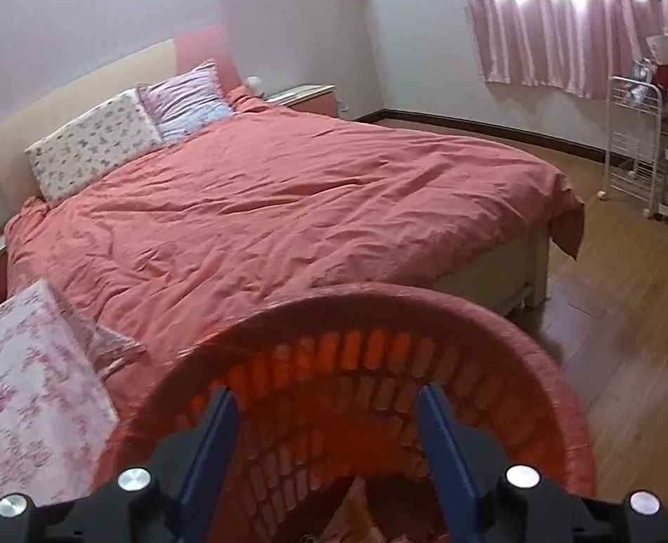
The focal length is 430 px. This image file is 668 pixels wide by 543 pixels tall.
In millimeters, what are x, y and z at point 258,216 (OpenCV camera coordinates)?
(-189, -138, 1068)

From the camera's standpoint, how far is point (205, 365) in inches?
11.56

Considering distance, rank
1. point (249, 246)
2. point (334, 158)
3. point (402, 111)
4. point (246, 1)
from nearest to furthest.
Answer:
1. point (249, 246)
2. point (334, 158)
3. point (246, 1)
4. point (402, 111)

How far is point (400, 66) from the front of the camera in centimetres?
280.0

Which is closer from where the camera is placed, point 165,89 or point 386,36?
point 165,89

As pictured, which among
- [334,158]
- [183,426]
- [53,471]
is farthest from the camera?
[334,158]

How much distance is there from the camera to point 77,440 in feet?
0.848

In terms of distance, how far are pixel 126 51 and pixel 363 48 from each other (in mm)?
1680

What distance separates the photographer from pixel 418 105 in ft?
9.442

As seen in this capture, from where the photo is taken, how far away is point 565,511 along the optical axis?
63 millimetres

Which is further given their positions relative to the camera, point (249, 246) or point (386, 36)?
point (386, 36)

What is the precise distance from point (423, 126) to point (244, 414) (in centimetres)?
284.9

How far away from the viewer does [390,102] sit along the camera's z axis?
120.83 inches

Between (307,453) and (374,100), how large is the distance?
10.199ft

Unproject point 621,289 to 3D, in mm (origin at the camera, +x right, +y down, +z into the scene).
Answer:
(953, 46, 1206)

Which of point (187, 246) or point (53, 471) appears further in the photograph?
point (187, 246)

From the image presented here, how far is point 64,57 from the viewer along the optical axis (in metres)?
1.804

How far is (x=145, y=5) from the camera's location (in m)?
1.949

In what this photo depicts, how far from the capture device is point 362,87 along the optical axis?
2.995 meters

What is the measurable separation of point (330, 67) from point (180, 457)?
10.098 ft

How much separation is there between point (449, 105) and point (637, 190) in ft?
4.632

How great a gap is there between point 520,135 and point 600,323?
1.575 meters

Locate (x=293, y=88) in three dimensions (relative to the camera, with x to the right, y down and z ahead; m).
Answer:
(-0.257, -1.194, 2.642)
